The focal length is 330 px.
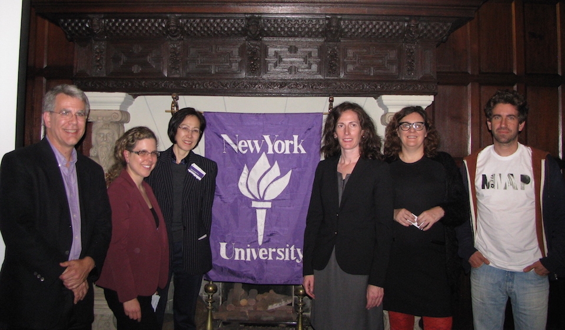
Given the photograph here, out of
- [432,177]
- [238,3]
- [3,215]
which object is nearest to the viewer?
[3,215]

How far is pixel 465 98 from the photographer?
8.84 ft

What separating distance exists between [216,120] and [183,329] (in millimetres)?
1421

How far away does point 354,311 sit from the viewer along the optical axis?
159cm

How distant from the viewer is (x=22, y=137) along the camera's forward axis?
1.20m

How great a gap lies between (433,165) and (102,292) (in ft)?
8.06

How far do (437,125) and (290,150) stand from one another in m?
1.22

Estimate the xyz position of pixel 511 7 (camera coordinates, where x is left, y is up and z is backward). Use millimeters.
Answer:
(-1871, 1288, -2727)

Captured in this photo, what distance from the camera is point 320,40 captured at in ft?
8.02

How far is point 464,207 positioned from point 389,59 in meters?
1.19

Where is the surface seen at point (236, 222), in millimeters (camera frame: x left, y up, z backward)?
(337, -422, -2471)

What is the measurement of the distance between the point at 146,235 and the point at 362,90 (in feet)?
5.63

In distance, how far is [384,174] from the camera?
1674 mm

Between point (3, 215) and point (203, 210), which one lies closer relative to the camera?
point (3, 215)

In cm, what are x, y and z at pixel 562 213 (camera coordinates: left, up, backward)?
(-157, -27, -187)

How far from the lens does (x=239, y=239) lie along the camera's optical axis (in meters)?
2.46

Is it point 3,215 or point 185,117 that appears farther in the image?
point 185,117

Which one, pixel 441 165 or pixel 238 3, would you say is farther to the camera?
pixel 238 3

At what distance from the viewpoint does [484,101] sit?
8.81 feet

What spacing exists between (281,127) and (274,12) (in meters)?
0.79

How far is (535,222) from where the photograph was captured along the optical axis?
1.88 meters

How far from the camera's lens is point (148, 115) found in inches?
108

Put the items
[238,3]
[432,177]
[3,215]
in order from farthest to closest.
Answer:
[238,3], [432,177], [3,215]
